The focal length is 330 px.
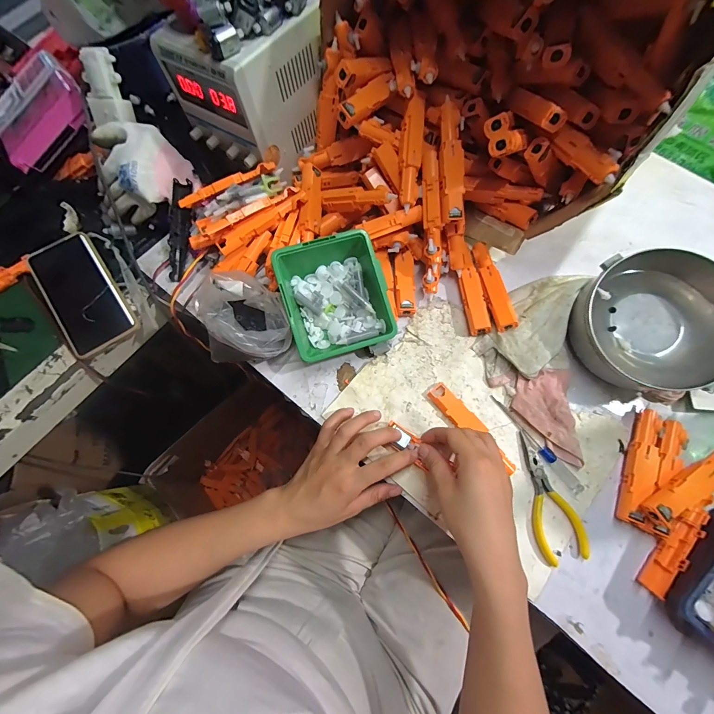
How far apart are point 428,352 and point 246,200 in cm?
26.9

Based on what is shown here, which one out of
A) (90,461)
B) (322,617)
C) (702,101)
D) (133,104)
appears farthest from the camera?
(90,461)

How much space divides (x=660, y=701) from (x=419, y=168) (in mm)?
566

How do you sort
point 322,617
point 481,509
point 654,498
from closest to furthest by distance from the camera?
point 481,509 < point 654,498 < point 322,617

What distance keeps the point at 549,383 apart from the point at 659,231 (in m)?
0.274

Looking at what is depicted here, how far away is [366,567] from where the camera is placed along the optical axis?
1.488ft

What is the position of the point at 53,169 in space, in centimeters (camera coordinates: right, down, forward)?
(-41.6, -25.7, 45.7)

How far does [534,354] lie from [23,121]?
0.714 metres

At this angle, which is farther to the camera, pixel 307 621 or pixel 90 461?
pixel 90 461

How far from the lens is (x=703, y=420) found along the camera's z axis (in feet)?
1.232

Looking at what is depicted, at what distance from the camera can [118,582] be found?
0.308 meters

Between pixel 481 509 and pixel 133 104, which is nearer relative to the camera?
pixel 481 509

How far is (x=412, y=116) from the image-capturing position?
362mm

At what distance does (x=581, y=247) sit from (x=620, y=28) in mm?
212

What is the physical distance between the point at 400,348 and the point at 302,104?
305mm

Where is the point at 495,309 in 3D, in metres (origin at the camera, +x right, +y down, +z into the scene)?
(0.161, -0.055, 0.387)

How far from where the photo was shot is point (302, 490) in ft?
1.103

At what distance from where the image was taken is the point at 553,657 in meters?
0.847

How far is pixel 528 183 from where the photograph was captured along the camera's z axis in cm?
38.0

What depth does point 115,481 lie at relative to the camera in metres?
0.917

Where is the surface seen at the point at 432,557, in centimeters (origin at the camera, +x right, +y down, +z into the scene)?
(9.6, 25.2, 42.1)

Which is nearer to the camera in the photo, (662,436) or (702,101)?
(662,436)

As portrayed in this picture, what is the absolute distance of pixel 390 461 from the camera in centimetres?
32.9
